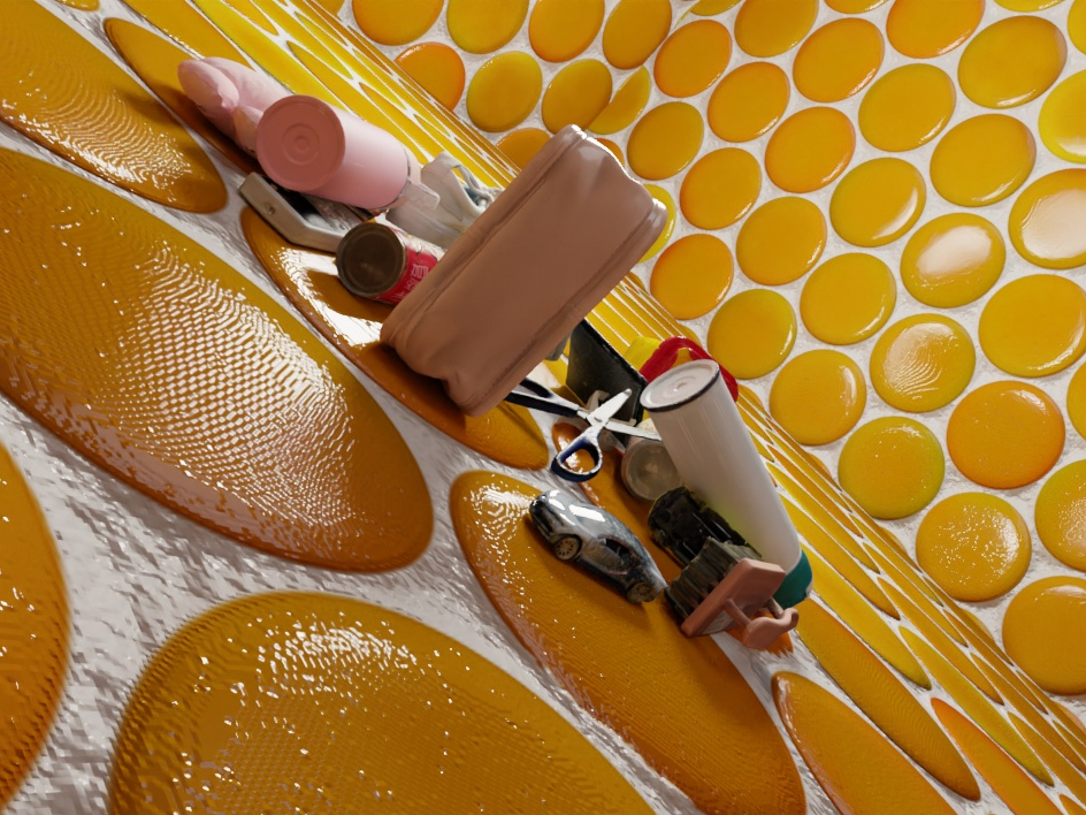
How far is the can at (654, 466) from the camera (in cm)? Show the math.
Opposite edges: (630, 438), (659, 497)
Physical size parallel to the image plane ≈ 5.8 cm
Size in the image = √((659 − 630)² + (497 − 438)²) = 66 px
Focal length ≈ 1060 px
Depth = focal length × physical size ÷ size in the image = 1060 × 5.8 ÷ 66 = 93.2 cm
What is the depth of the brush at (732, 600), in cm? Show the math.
Opposite edges: (671, 608), (794, 609)
Physical size parallel to the image plane ≈ 8.6 cm
Size in the image = √((794 − 671)² + (609 − 608)²) = 123 px
Depth = focal length × physical size ÷ size in the image = 1060 × 8.6 ÷ 123 = 74.1 cm
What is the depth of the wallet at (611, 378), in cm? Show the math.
Opposite edges: (568, 343), (643, 419)
Physical size parallel to the image plane ≈ 10.0 cm
Size in the image = √((643 − 568)² + (419 − 343)²) = 107 px
Depth = focal length × physical size ÷ size in the image = 1060 × 10.0 ÷ 107 = 99.1 cm
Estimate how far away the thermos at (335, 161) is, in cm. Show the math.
Opposite edges: (256, 146), (438, 196)
Physical size parallel to the image plane ≈ 14.5 cm
Size in the image = √((438 − 256)² + (196 − 146)²) = 189 px
Depth = focal length × physical size ÷ size in the image = 1060 × 14.5 ÷ 189 = 81.3 cm
